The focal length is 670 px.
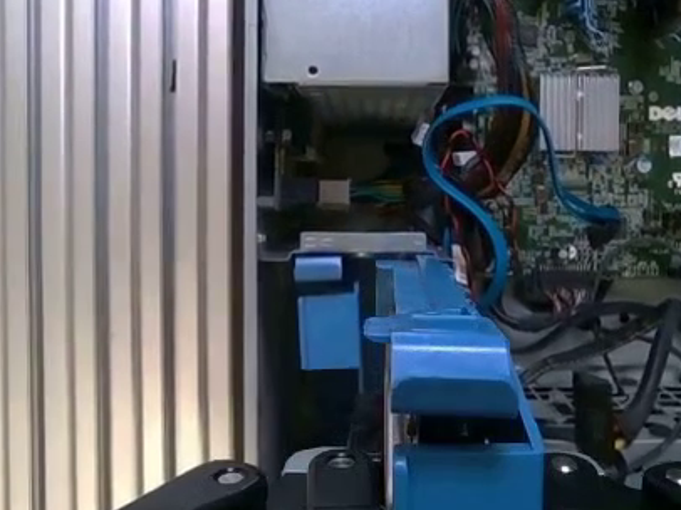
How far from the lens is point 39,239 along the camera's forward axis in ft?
1.272

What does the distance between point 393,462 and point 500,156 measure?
0.737ft

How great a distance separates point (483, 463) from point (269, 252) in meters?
0.147

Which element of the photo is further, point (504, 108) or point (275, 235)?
point (504, 108)

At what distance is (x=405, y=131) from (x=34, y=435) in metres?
0.273

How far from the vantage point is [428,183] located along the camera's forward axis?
30.8cm

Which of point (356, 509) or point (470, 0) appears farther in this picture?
point (470, 0)

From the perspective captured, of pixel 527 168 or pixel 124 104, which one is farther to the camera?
pixel 124 104

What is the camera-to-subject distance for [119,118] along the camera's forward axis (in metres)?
0.383

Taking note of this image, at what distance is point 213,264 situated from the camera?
388mm

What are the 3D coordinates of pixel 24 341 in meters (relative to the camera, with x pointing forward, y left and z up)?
(0.390, 0.180, -0.049)

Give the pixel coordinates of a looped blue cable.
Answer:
(500, 249)

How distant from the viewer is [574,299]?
359 mm

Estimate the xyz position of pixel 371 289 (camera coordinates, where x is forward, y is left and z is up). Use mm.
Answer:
(240, -11, -12)

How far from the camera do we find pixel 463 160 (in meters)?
0.322

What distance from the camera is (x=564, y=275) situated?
0.359 metres

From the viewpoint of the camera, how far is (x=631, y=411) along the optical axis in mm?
188

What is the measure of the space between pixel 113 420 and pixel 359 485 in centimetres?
31.9
